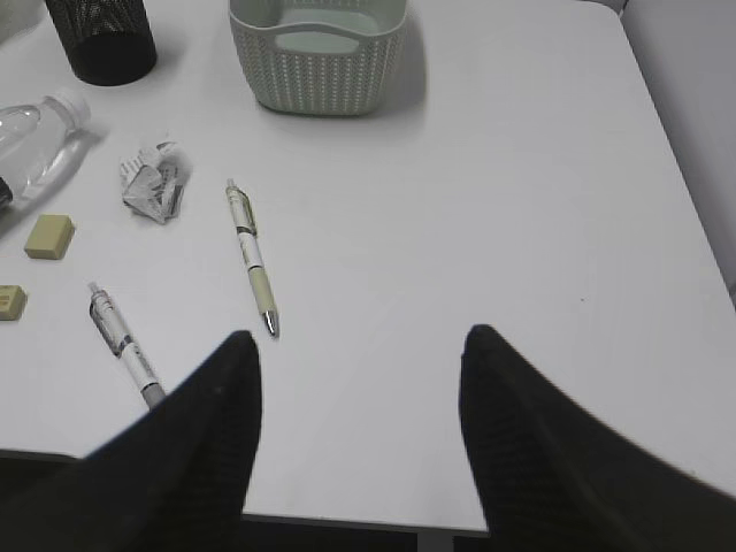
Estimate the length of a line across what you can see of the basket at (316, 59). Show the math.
Actual size ≈ 13.0 cm
Edges: (238, 58), (396, 58)
Size in the image = 396 − 238 = 158 px
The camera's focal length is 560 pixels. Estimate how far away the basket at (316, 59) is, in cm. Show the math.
Depth = focal length × actual size ÷ size in the image = 560 × 13.0 ÷ 158 = 46.1 cm
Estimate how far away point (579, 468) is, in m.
0.071
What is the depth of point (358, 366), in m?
0.369
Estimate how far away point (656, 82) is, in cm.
57.6
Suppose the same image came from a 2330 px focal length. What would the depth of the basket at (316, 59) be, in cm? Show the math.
Depth = focal length × actual size ÷ size in the image = 2330 × 13.0 ÷ 158 = 191.7 cm
